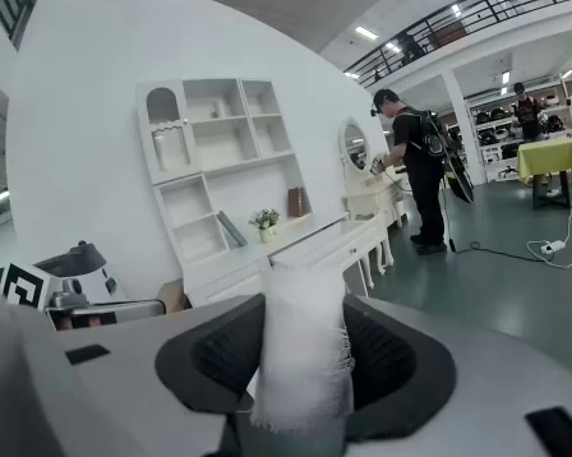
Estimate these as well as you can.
which is nearer, the spot at pixel (360, 100) or the spot at pixel (257, 93)
Return JSON.
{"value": "spot at pixel (257, 93)"}
which is nearer, the spot at pixel (332, 327) or the spot at pixel (129, 166)
Return JSON.
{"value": "spot at pixel (332, 327)"}
which is nearer, the spot at pixel (216, 96) or the spot at pixel (231, 272)
Return JSON.
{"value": "spot at pixel (231, 272)"}
In this picture, how far from the camera is the spot at pixel (308, 111), in metres? Return JSON.
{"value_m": 1.69}
Now find how far the spot at pixel (332, 327) is from the spot at pixel (308, 111). Answer in metres. Return JSON.
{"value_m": 2.01}
